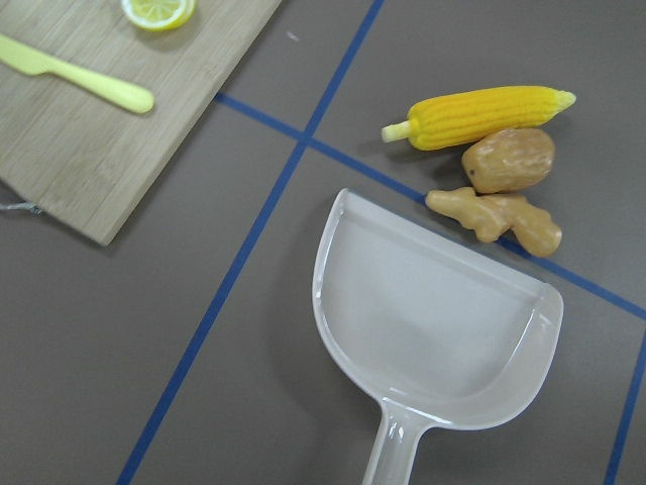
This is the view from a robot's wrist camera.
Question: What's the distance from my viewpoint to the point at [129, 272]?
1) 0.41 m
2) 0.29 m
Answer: 1)

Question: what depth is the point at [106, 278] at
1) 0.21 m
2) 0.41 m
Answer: 2)

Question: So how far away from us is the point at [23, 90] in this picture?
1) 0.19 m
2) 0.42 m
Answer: 2)

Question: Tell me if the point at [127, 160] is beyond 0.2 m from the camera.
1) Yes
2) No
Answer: 1)

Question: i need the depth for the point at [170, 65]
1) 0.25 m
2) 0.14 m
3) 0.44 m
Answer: 3)

